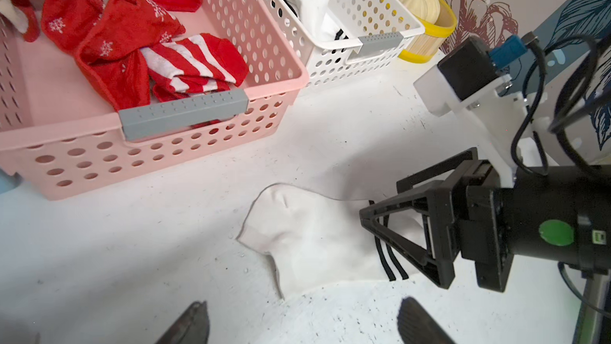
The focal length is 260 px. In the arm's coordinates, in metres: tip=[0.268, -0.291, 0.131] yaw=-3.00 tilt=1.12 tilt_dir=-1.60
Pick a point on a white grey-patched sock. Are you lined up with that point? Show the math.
White grey-patched sock: pixel (303, 227)
Going straight down, the gripper lands at: (244, 336)
Error right in the image: about 0.043 m
Error up in the image: about 0.080 m
Image right, in the arm's axes = (cos(yaw), sin(yaw)) = (cos(-3.00), sin(-3.00)) = (-0.990, -0.141)
Image up, in the arm's axes = (-sin(yaw), cos(yaw)) = (0.141, -0.990)
Move = error right * image right + error up * image up = 0.043 * (-0.990, -0.141) + 0.080 * (0.141, -0.990) = (-0.031, -0.085) m
New position = tip + move = (0.268, -0.291) + (-0.031, -0.085) = (0.237, -0.376) m
Distance to move = sqrt((-0.031)^2 + (-0.085)^2) = 0.090 m
Lined up (within 0.02 m)? 0.090 >= 0.02, so no
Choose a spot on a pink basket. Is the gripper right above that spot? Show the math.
Pink basket: pixel (30, 113)
Going straight down, the gripper lands at: (244, 336)
Error right in the image: about -0.191 m
Error up in the image: about 0.139 m
Image right, in the arm's axes = (cos(yaw), sin(yaw)) = (cos(-3.00), sin(-3.00)) = (-0.990, -0.141)
Image up, in the arm's axes = (-sin(yaw), cos(yaw)) = (0.141, -0.990)
Move = error right * image right + error up * image up = -0.191 * (-0.990, -0.141) + 0.139 * (0.141, -0.990) = (0.209, -0.111) m
New position = tip + move = (0.268, -0.291) + (0.209, -0.111) = (0.477, -0.402) m
Distance to move = sqrt(0.209^2 + (-0.111)^2) = 0.237 m
Lined up (within 0.02 m)? 0.237 >= 0.02, so no
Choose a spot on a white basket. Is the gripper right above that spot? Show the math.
White basket: pixel (365, 14)
Going straight down, the gripper lands at: (244, 336)
Error right in the image: about 0.137 m
Error up in the image: about 0.415 m
Image right, in the arm's axes = (cos(yaw), sin(yaw)) = (cos(-3.00), sin(-3.00)) = (-0.990, -0.141)
Image up, in the arm's axes = (-sin(yaw), cos(yaw)) = (0.141, -0.990)
Move = error right * image right + error up * image up = 0.137 * (-0.990, -0.141) + 0.415 * (0.141, -0.990) = (-0.077, -0.430) m
New position = tip + move = (0.268, -0.291) + (-0.077, -0.430) = (0.191, -0.721) m
Distance to move = sqrt((-0.077)^2 + (-0.430)^2) = 0.437 m
Lined up (within 0.02 m)? 0.437 >= 0.02, so no
